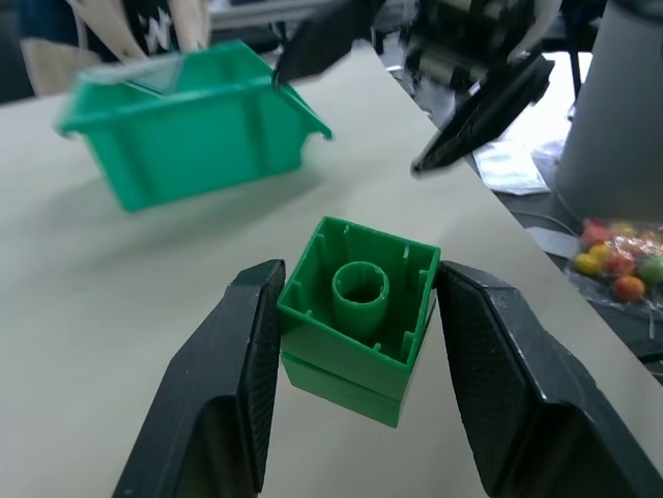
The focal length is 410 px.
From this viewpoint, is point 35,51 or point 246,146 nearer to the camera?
point 246,146

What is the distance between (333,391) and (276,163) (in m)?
0.253

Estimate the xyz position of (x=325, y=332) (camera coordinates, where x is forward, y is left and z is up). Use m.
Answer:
(0.085, 0.001, -0.017)

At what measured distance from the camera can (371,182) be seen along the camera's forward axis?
12.95 inches

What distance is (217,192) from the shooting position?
343 millimetres

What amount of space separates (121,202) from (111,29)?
711 millimetres

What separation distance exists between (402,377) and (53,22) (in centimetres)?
107.5

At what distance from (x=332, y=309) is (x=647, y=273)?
3.204 feet

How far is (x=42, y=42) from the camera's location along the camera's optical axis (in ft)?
2.726

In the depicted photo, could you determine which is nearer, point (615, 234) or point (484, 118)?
point (484, 118)

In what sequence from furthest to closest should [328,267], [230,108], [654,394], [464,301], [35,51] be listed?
1. [35,51]
2. [230,108]
3. [654,394]
4. [328,267]
5. [464,301]

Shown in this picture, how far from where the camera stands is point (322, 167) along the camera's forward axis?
1.170ft

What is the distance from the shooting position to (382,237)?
0.332ft

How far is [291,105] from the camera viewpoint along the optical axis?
11.85 inches

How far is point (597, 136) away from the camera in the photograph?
88.8 cm

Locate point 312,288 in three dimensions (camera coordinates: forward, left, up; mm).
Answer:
(104, 5, -10)

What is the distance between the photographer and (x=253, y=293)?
0.079m

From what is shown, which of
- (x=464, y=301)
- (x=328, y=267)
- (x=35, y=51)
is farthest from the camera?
(x=35, y=51)

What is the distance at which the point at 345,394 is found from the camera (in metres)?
0.106

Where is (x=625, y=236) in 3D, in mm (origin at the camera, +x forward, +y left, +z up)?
(887, -646, 32)

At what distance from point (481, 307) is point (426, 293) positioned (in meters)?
0.017

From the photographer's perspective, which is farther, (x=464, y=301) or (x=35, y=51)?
(x=35, y=51)

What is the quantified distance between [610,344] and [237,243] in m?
0.226
